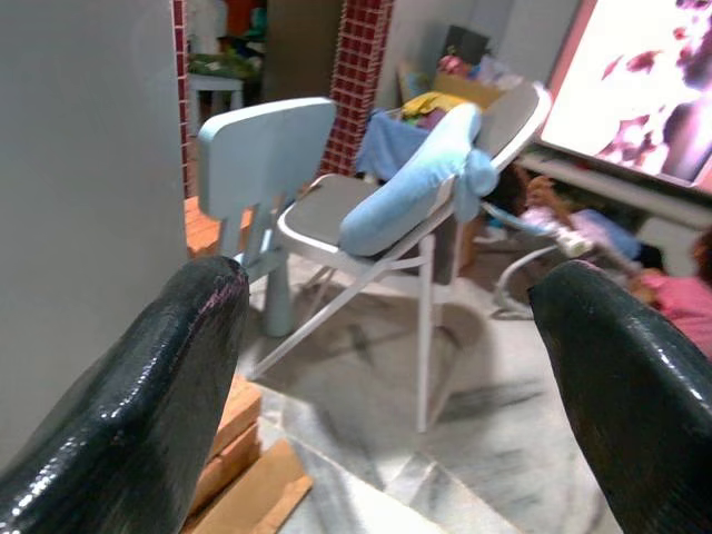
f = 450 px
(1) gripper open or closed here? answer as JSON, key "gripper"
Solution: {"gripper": "open"}
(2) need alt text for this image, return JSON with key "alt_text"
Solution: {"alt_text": "Wrist-camera view of a cluttered room, with two black gripper fingers in front of seats, a light blue cushion and a bright screen"}
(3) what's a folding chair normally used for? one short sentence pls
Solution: It gives someone a seat and can be folded away when not needed.
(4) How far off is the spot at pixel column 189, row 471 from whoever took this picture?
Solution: around 2.9in
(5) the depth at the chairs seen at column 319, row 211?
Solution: around 38.6in
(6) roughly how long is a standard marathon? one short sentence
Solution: A standard marathon is about 42.2 km long.
